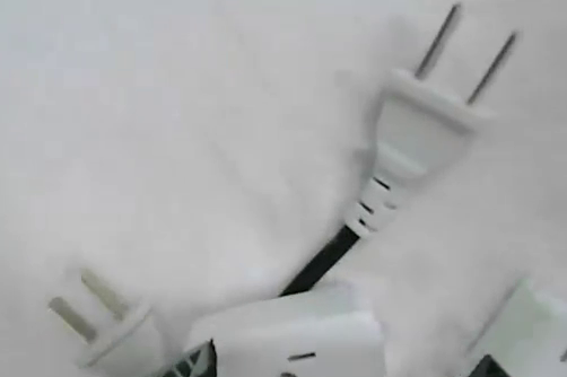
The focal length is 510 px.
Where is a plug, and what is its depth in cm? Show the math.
Pixel: (428, 126)
Edges: (381, 106), (466, 149)
Size in pixels = √((466 - 381)² + (149 - 106)²) = 95 px
Real size ≈ 2.1 cm
Depth = focal length · real size / size in pixels = 510 · 2.1 / 95 = 11.3 cm
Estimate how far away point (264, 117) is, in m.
0.11
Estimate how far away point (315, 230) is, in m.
0.12
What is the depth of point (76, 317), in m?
0.13
